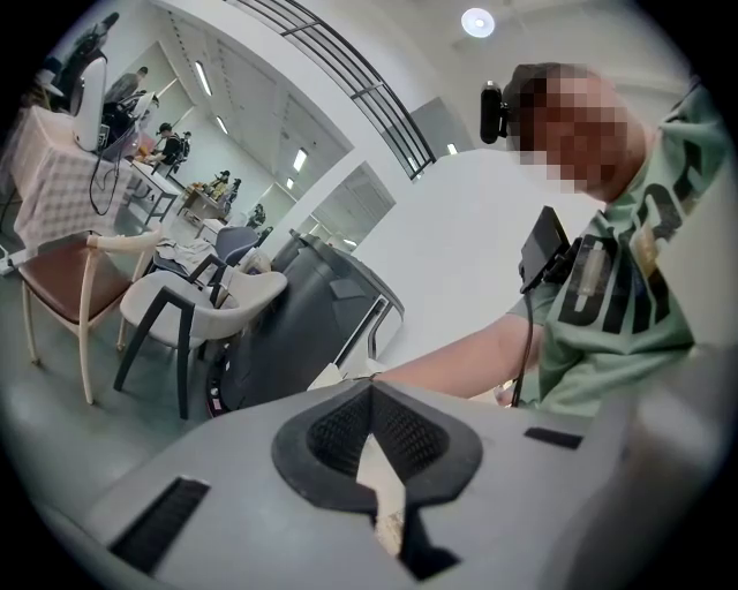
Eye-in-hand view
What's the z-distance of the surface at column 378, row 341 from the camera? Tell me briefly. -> Maybe 935 millimetres.
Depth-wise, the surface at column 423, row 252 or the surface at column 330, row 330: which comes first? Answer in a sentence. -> It looks like the surface at column 330, row 330 is nearer.
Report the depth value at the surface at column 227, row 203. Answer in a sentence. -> That's 3951 millimetres.
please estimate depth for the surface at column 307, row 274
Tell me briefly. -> Roughly 704 millimetres from the viewpoint.
